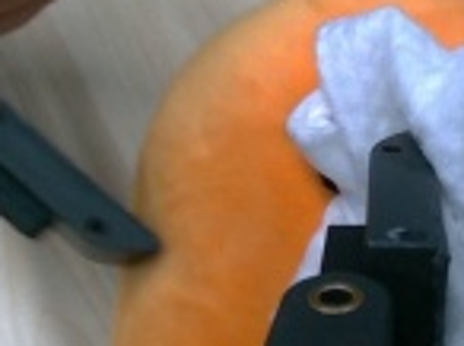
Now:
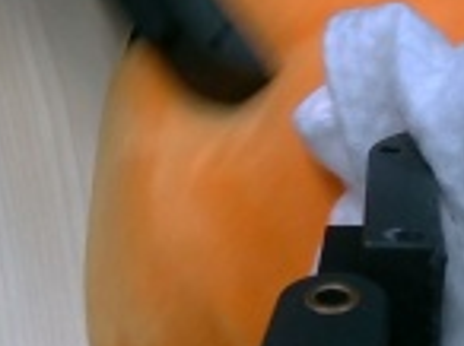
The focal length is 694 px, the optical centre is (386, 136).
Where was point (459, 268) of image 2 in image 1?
moved
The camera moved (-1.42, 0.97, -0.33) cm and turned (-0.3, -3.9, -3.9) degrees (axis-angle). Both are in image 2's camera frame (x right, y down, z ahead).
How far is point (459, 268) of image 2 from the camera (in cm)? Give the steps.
Match in image 1: it moved, so can't triangulate
Estimated depth ≈ 8.5 cm
